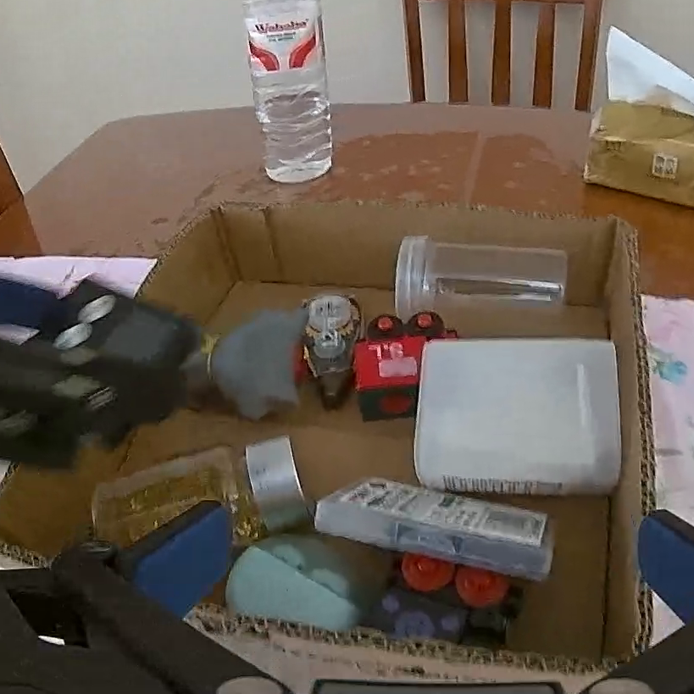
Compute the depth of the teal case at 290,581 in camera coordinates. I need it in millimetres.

~230 mm

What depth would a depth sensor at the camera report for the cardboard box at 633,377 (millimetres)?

~250 mm

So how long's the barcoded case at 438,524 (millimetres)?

~87 mm

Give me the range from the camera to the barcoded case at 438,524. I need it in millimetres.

~222 mm

